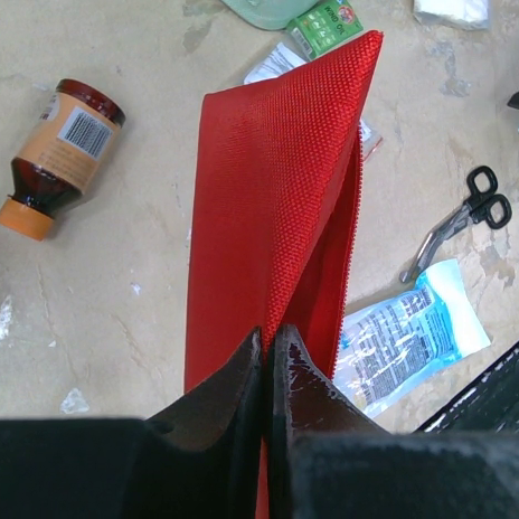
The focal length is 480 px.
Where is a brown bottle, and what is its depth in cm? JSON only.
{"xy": [68, 144], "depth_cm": 28.7}
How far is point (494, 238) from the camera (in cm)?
46.3
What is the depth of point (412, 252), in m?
0.426
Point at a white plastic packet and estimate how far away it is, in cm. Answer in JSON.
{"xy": [417, 331], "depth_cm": 39.9}
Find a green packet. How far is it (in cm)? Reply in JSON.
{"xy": [324, 26], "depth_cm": 38.4}
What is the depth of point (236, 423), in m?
0.077
